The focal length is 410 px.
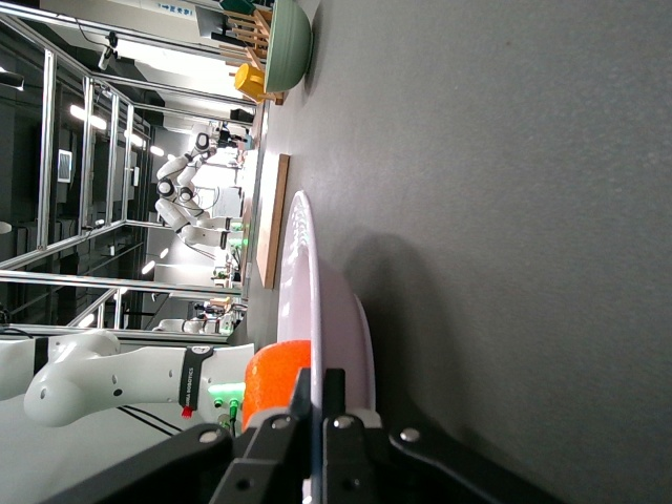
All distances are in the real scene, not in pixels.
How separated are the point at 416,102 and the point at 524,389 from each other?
14.5 centimetres

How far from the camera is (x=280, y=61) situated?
1.797 feet

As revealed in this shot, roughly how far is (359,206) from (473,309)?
0.15 metres

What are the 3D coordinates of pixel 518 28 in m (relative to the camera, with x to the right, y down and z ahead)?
(0.057, -0.072, 0.129)

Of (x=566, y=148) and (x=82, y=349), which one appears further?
(x=82, y=349)

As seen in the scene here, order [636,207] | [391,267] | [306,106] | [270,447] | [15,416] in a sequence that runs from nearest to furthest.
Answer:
[636,207] < [270,447] < [391,267] < [306,106] < [15,416]

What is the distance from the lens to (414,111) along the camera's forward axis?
20.2cm

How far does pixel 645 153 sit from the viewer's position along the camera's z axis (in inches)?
3.31

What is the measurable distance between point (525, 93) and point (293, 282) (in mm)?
194

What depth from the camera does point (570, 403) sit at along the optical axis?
9.5cm

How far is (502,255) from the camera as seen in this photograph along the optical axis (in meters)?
0.13

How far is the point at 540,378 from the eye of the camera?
105mm

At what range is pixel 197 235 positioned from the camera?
2.65m

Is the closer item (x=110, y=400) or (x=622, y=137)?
(x=622, y=137)

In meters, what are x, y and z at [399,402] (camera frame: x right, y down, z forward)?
(0.027, 0.067, 0.183)

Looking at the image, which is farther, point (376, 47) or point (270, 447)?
point (376, 47)

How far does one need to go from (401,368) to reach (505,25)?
141 millimetres

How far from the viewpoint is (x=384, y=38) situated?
0.846ft

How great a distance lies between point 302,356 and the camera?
0.19 meters

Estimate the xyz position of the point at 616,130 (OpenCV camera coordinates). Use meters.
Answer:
(0.063, -0.028, 0.091)

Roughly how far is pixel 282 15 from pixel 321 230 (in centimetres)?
33.4

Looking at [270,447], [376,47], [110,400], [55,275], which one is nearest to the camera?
[270,447]

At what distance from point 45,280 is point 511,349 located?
2.26 m
